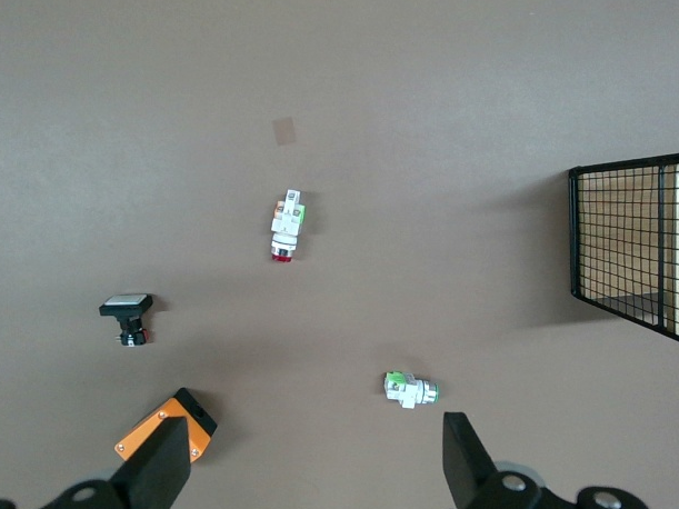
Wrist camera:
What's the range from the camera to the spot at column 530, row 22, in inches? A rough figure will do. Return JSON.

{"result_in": 19}

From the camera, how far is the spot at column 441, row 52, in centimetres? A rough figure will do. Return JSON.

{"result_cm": 49}

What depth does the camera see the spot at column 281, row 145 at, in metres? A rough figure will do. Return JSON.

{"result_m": 0.51}

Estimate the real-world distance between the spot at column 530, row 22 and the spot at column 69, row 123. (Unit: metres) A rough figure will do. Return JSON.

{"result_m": 0.55}

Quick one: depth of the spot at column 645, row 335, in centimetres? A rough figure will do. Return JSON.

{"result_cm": 54}

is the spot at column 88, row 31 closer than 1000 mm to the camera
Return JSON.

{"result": true}

